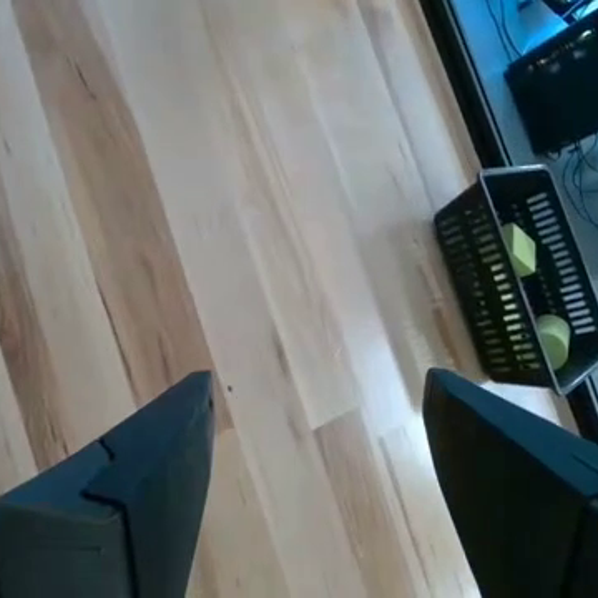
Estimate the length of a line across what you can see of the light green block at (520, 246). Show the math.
Real size ≈ 3.9 cm
Opposite edges: (513, 225), (531, 273)
Size in the image = √((531 - 513)² + (273 - 225)²) = 51 px
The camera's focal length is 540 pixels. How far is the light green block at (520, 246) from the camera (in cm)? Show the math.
Distance from the camera = focal length · real size / size in the image = 540 · 3.9 / 51 = 41.3 cm
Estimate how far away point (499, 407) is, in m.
0.086
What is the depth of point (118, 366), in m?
0.232
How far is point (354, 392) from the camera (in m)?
0.312
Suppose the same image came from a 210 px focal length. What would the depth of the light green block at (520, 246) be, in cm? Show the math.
Distance from the camera = focal length · real size / size in the image = 210 · 3.9 / 51 = 16.1 cm
